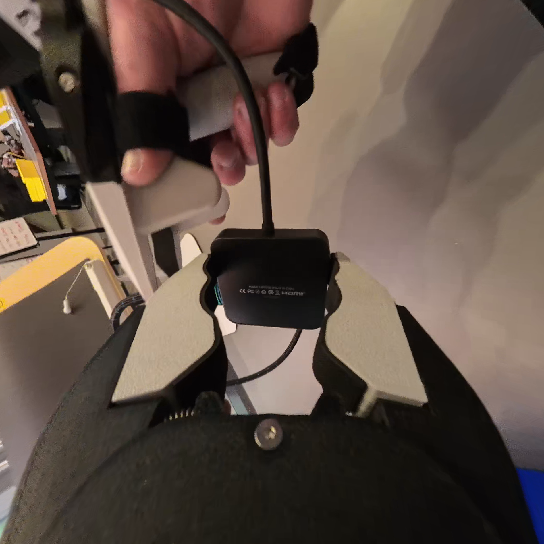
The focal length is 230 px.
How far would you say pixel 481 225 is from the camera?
167 millimetres

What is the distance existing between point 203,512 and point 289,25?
7.29 inches

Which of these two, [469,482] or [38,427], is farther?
[38,427]

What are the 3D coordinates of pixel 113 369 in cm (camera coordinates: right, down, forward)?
(-4.5, 2.8, 6.5)

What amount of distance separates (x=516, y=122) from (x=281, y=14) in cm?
15.2

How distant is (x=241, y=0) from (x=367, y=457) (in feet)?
0.580

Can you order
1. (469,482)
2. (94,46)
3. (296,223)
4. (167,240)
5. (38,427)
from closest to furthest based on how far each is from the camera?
(469,482) → (94,46) → (167,240) → (296,223) → (38,427)

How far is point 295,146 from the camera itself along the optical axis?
251mm

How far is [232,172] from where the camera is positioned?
0.145m

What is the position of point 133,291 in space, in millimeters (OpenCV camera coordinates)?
(-274, 38, 456)

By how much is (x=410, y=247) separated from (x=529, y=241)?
0.070 meters

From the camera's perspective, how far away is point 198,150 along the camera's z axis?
0.145m

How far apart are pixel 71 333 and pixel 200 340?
455 mm

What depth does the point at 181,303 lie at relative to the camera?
0.089 meters

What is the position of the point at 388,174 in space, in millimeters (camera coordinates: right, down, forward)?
(99, -83, 198)

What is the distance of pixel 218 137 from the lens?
0.476ft

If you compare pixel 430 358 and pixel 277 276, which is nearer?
pixel 430 358

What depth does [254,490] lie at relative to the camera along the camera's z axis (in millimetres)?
41

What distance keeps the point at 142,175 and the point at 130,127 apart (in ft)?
0.063

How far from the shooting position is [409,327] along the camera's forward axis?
0.079 meters

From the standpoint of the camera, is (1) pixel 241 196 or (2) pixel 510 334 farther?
(1) pixel 241 196

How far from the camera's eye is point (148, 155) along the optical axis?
0.106 m

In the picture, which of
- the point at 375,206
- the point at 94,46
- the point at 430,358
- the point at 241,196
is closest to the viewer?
the point at 430,358
